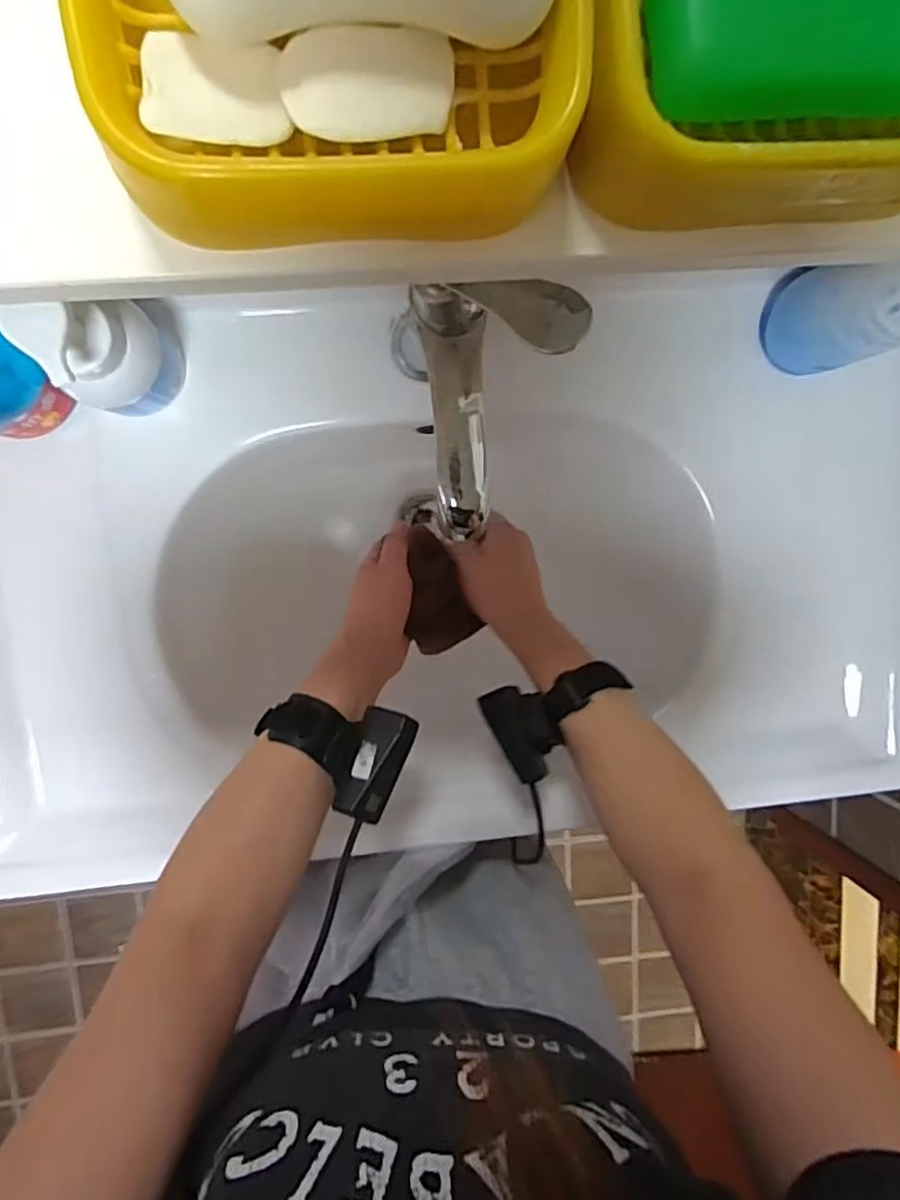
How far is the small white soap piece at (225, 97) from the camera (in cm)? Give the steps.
Edges: (139, 118), (290, 119)
Real size ≈ 3.6 cm
Apparent size = √((290 − 139)² + (119 − 118)²) = 151 px
Focal length ≈ 650 px
Distance = focal length × real size ÷ apparent size = 650 × 3.6 ÷ 151 = 15.5 cm
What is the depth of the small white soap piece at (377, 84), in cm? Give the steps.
Edges: (279, 84), (454, 84)
Real size ≈ 4.4 cm
Apparent size = 454 − 279 = 175 px
Distance = focal length × real size ÷ apparent size = 650 × 4.4 ÷ 175 = 16.3 cm
